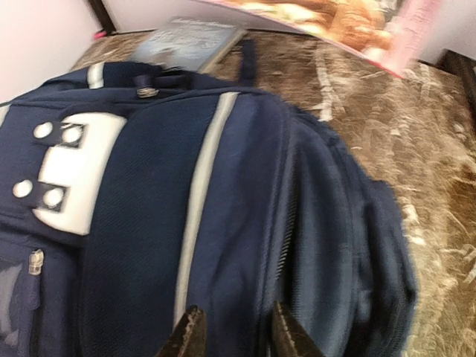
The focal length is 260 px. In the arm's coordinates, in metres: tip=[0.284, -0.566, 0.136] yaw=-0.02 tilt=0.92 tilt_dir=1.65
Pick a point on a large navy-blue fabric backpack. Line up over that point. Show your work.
Large navy-blue fabric backpack: pixel (162, 193)
Spot straight below the gripper: (255, 309)
Error right in the image ≈ -0.046 m
Error up in the image ≈ 0.068 m
Image right, in the arm's axes = (cos(yaw), sin(yaw)) = (cos(-0.02), sin(-0.02)) = (1.000, -0.020)
Image up, in the arm's axes = (-sin(yaw), cos(yaw)) = (0.020, 1.000)
Move = error right × image right + error up × image up = -0.046 × (1.000, -0.020) + 0.068 × (0.020, 1.000) = (-0.045, 0.069) m
Target = tip + move = (0.284, -0.566) + (-0.045, 0.069) = (0.239, -0.497) m
Distance to move = √((-0.045)² + 0.069²) = 0.082 m
Lined up before moving (within 0.02 m)? 0.082 ≥ 0.02, so no
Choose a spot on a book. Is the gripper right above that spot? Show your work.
Book: pixel (189, 44)
Spot straight below the gripper: (255, 309)
Error right in the image ≈ -0.074 m
Error up in the image ≈ 0.335 m
Image right, in the arm's axes = (cos(yaw), sin(yaw)) = (cos(-0.02), sin(-0.02)) = (1.000, -0.020)
Image up, in the arm's axes = (-sin(yaw), cos(yaw)) = (0.020, 1.000)
Move = error right × image right + error up × image up = -0.074 × (1.000, -0.020) + 0.335 × (0.020, 1.000) = (-0.067, 0.336) m
Target = tip + move = (0.284, -0.566) + (-0.067, 0.336) = (0.217, -0.230) m
Distance to move = √((-0.067)² + 0.336²) = 0.343 m
Lined up (within 0.02 m)? 0.343 ≥ 0.02, so no
